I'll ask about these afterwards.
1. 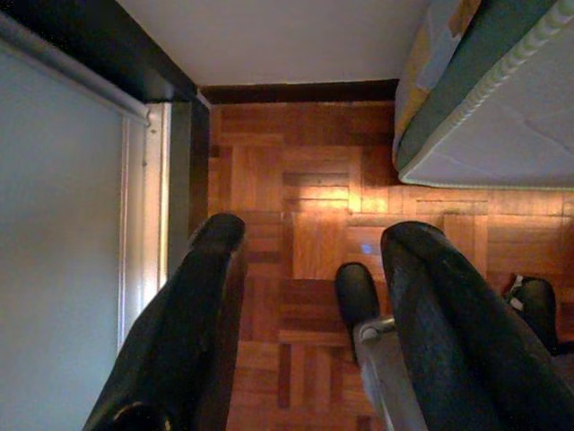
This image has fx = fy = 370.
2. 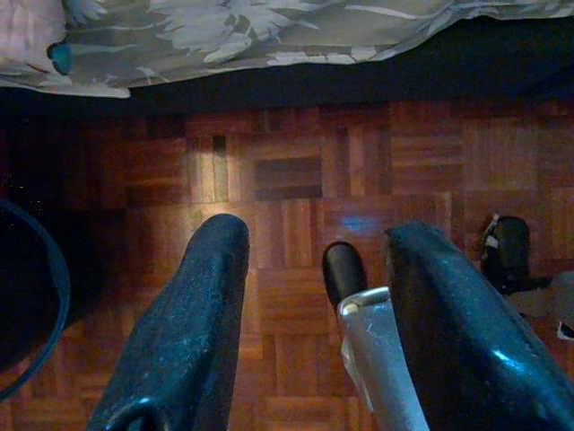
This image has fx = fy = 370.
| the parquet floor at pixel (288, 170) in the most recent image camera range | 67.2 centimeters |
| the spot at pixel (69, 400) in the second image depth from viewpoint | 72.4 centimeters |
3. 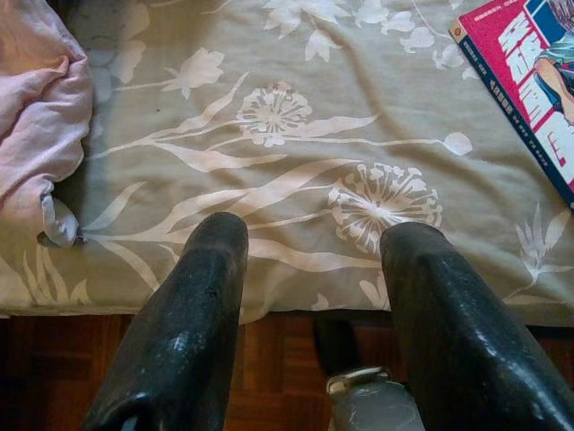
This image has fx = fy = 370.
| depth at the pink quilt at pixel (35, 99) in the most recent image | 25.4 centimeters |
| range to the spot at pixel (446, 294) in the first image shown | 6.8 centimeters |
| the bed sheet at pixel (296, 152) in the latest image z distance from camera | 27.7 centimeters |
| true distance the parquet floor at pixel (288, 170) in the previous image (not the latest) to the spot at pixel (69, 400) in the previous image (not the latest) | 63.9 centimeters |
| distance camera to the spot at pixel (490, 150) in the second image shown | 65.1 centimeters |
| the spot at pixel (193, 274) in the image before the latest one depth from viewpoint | 6.9 centimeters |
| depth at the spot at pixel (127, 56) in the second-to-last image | 36.8 centimeters |
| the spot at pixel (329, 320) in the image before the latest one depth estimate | 67.7 centimeters |
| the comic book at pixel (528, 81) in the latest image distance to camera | 26.6 centimeters |
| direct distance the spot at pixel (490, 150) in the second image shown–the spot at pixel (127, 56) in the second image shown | 60.4 centimeters |
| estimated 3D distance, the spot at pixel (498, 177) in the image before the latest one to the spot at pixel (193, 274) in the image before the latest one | 71.2 centimeters |
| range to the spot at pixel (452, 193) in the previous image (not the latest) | 65.7 centimeters |
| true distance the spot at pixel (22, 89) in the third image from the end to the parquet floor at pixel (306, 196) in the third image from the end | 45.0 centimeters |
